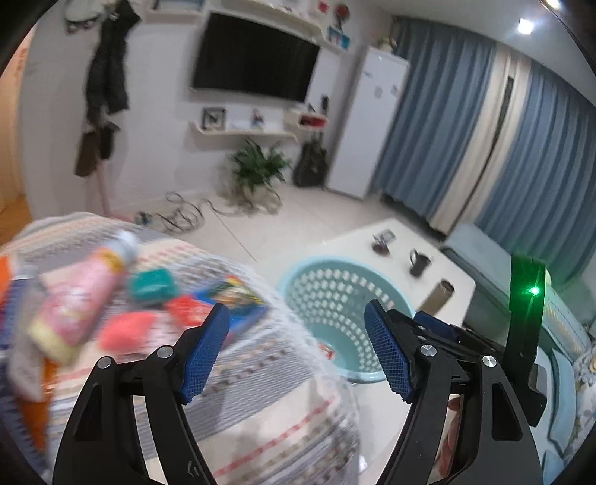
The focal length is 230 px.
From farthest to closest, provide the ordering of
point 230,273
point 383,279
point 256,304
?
point 383,279
point 230,273
point 256,304

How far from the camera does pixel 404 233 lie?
1274mm

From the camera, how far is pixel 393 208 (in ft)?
8.85

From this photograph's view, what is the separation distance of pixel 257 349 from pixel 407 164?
8.766ft

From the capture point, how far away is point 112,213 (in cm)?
130.2

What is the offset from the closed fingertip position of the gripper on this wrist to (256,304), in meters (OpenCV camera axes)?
(-0.041, 0.023, 0.095)

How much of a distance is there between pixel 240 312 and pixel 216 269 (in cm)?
8.1

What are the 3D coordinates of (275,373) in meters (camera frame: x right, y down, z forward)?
(-0.021, 0.118, 0.191)

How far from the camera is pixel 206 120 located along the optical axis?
4.688 ft

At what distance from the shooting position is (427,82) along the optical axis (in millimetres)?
1738

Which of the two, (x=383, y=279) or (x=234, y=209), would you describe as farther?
(x=234, y=209)

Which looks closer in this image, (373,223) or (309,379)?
(309,379)

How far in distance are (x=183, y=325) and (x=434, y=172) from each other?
8.699 feet

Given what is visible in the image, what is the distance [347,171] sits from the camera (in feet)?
7.78

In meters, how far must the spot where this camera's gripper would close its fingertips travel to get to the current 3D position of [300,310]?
0.39

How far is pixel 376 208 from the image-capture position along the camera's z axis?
2.53 m

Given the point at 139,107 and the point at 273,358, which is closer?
the point at 273,358

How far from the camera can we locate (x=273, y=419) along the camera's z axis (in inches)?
6.08

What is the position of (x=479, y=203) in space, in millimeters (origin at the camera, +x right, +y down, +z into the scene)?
(1857, -443, 1767)

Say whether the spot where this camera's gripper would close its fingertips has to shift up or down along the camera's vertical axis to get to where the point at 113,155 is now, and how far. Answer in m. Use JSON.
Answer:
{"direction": "up", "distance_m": 0.665}

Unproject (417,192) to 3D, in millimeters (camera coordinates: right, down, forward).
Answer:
(1347, -617, 2295)

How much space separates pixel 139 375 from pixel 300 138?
240.6 cm

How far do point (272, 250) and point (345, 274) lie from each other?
3.458 feet

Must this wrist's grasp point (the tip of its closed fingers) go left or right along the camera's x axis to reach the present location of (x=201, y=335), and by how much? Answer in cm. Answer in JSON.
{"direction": "left", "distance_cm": 3.8}

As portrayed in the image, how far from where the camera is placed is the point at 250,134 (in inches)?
69.71

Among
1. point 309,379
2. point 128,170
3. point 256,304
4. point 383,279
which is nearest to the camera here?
point 309,379

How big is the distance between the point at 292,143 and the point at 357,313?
2018 mm
